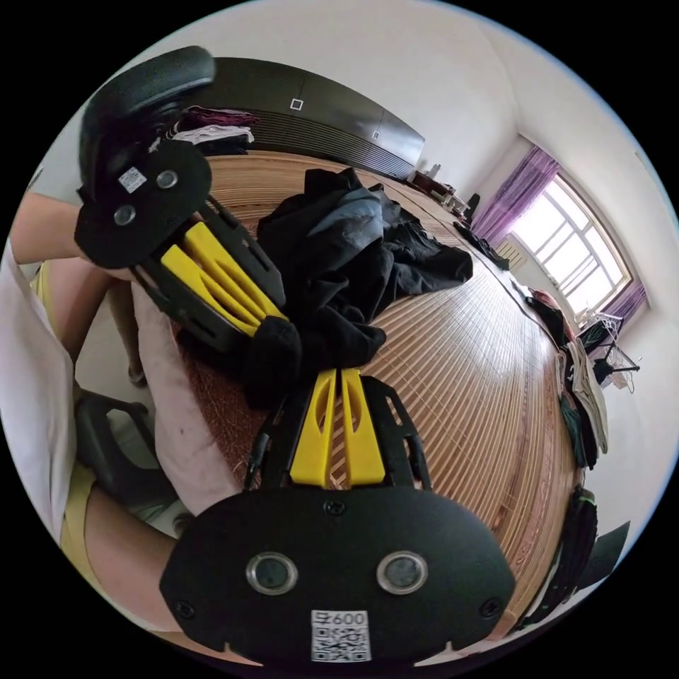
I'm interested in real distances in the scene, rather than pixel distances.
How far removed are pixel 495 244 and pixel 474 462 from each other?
13.311ft

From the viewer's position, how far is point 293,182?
413mm

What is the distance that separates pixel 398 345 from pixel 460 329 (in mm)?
168

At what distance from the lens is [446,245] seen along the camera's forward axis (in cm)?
57.5

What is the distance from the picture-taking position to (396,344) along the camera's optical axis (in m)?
0.23

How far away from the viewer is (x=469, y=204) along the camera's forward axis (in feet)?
8.44

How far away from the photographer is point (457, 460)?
17.4 centimetres

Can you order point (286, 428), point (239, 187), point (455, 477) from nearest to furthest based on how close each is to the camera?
point (286, 428) → point (455, 477) → point (239, 187)

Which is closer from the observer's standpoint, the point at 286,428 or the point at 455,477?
the point at 286,428

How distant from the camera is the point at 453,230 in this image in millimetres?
795

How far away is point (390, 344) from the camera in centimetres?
23.0

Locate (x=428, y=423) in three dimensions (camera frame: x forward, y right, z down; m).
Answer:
(0.189, 0.097, 0.079)

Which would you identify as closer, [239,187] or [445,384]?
[445,384]

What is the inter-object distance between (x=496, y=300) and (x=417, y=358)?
518 millimetres

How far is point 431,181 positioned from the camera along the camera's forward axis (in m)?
1.53

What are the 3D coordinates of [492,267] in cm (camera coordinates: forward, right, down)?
(78.2, 79.1, -41.5)

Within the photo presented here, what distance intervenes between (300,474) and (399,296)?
0.28 metres

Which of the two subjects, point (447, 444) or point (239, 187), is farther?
point (239, 187)

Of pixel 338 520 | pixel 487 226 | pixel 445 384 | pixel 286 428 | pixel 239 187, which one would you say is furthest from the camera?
pixel 487 226

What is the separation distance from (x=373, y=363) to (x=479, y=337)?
0.893ft

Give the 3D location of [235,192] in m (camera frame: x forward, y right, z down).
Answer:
(0.297, -0.207, -0.315)

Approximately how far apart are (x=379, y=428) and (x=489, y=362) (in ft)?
1.13

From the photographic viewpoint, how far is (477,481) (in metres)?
0.17
